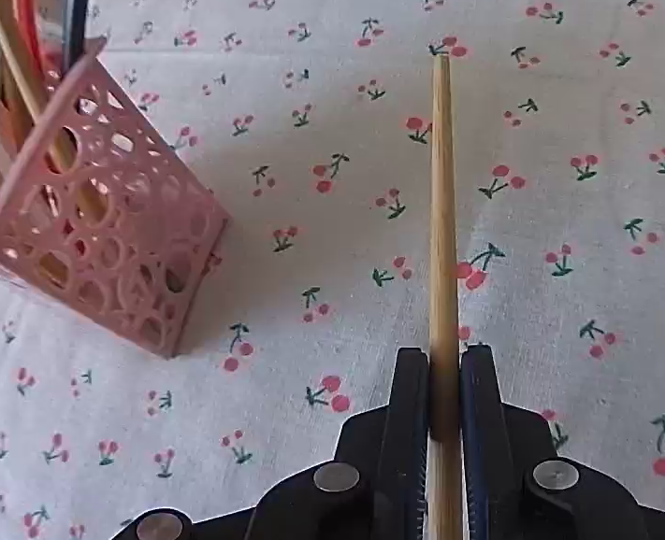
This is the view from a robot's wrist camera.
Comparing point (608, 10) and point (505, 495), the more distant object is point (608, 10).
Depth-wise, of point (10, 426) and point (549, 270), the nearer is point (549, 270).
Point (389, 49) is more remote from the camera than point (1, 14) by 3.9 inches.
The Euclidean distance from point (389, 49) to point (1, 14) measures 6.5 inches.
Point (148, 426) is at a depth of 8.4 inches.
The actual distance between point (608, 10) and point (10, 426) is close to 13.2 inches.
